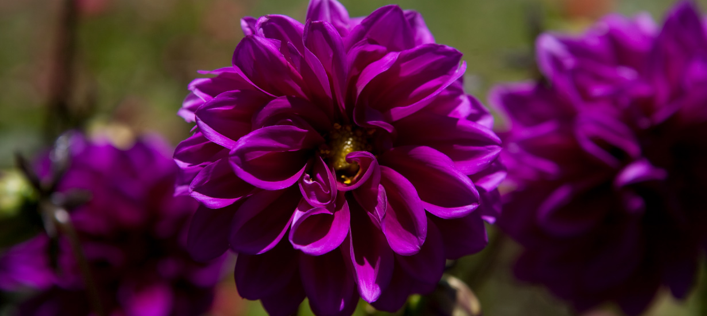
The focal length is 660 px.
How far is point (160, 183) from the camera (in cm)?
27.0
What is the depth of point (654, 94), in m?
0.25
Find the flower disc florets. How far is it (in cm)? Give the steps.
Location: (344, 147)
Edge pixels: (337, 178), (353, 127)
Size in the image = √((353 − 337)² + (178 − 127)²) = 53 px
Actual size ≈ 1.6 cm
Depth = focal length × actual size / size in the image = 660 × 1.6 / 53 = 19.9 cm
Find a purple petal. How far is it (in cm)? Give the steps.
Location: (452, 139)
Edge pixels: (395, 122), (498, 153)
Size in the image = √((498 − 395)² + (153 − 122)²) = 108 px
Actual size ≈ 3.0 cm
Depth = focal length × actual size / size in the image = 660 × 3.0 / 108 = 18.3 cm
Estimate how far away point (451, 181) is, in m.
0.18
